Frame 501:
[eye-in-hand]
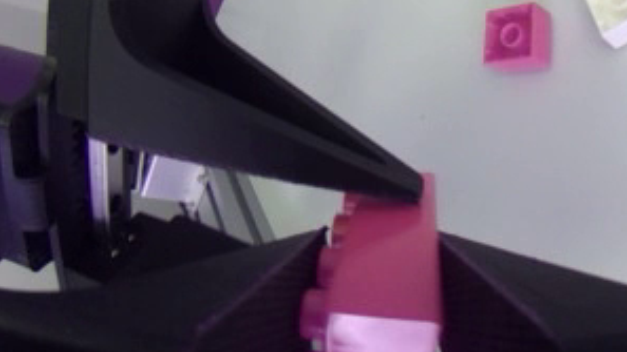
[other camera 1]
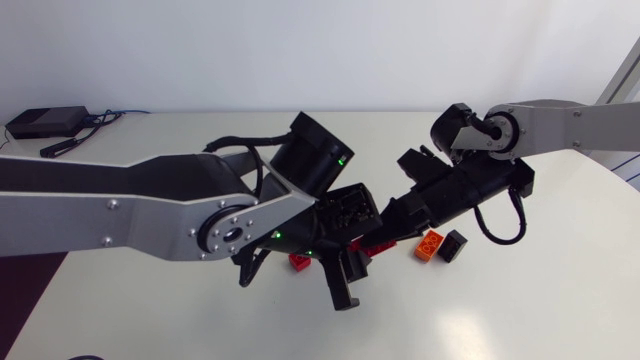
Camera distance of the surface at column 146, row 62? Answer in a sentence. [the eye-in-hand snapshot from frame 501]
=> The depth is 9.4 cm.
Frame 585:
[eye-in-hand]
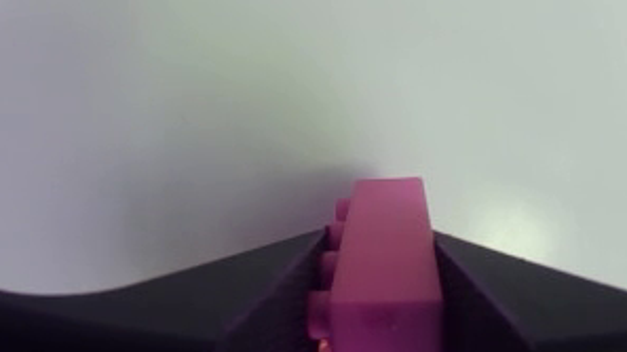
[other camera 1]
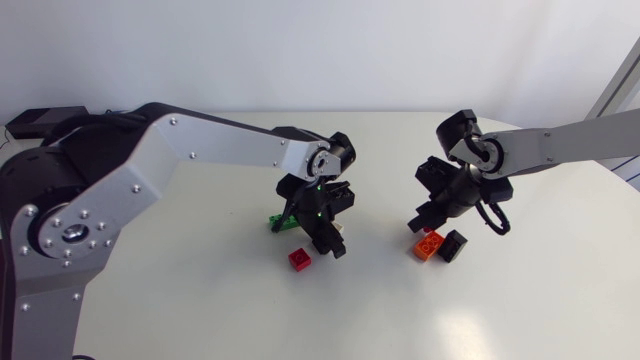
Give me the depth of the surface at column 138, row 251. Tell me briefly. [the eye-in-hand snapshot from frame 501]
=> About 13.6 cm from the camera.
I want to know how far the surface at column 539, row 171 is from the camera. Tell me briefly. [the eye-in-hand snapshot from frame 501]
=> About 22.7 cm.
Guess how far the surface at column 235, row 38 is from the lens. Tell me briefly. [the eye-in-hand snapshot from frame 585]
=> 15.0 cm.
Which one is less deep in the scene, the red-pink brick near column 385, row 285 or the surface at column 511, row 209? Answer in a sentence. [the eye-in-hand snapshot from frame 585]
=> That's the red-pink brick near column 385, row 285.
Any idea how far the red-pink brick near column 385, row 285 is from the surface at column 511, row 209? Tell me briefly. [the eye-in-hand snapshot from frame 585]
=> Best guess: 7.8 cm.
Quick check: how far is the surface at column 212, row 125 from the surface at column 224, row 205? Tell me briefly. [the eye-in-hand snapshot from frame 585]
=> Approximately 2.5 cm.
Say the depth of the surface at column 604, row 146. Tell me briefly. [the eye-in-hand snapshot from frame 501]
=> 19.7 cm, roughly.
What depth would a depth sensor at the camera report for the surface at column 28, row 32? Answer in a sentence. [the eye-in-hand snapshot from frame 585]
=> It's about 14.7 cm away.
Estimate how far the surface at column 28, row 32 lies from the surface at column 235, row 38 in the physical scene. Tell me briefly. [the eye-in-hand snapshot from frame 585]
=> Roughly 8.0 cm in a straight line.
